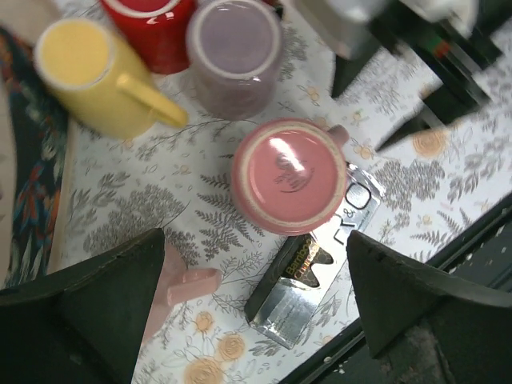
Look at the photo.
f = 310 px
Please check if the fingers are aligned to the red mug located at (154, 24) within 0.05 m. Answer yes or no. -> no
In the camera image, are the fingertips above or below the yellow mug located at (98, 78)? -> below
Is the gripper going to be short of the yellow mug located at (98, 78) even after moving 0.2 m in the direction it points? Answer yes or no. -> no
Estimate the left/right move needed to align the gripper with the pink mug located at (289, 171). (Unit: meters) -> right: 0.024 m
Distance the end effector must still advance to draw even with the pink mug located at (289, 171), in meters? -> about 0.077 m
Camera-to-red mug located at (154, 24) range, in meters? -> about 0.252 m
